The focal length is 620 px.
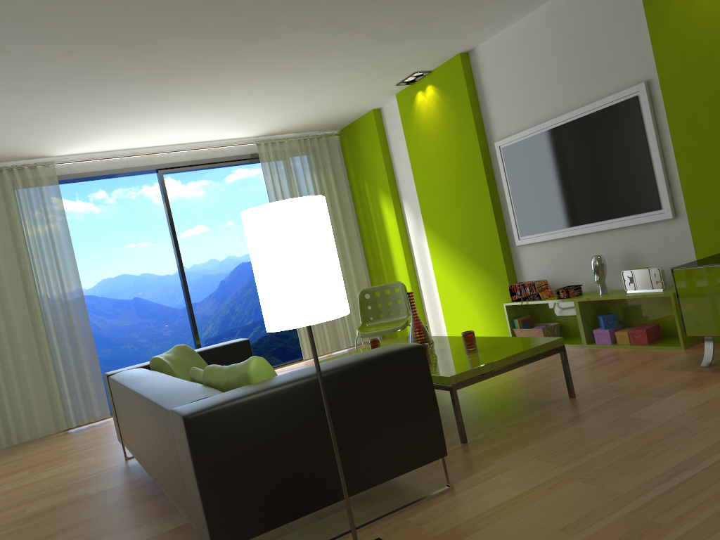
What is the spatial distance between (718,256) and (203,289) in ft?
34.9

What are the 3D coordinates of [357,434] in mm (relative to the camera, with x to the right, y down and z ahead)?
(-9, 626, 2378)

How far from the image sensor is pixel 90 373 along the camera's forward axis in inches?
240

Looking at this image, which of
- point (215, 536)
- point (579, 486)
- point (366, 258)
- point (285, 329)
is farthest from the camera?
point (366, 258)

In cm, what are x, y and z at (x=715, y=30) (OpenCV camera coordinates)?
(208, -140, 365)

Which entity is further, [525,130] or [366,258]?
[366,258]

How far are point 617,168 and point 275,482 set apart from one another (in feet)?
11.4

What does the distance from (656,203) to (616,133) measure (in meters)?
0.58

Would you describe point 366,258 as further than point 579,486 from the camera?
Yes

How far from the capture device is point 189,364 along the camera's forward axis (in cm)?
419

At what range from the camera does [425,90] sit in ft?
20.0

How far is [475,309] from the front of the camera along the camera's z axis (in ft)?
20.0

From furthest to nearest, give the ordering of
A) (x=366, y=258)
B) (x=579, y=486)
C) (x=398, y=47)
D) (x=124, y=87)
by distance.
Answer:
(x=366, y=258) → (x=398, y=47) → (x=124, y=87) → (x=579, y=486)

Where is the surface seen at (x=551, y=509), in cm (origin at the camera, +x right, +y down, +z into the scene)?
(68, 85, 222)

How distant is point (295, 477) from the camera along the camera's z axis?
7.38 feet

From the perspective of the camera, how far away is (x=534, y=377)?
13.7 feet

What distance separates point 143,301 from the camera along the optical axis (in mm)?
12438

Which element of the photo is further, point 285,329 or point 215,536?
point 215,536

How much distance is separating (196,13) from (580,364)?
3.32 meters

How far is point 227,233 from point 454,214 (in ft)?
25.9

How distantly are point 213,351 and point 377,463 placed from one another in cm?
235

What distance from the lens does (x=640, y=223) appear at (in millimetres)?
4412

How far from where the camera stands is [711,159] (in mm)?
3817
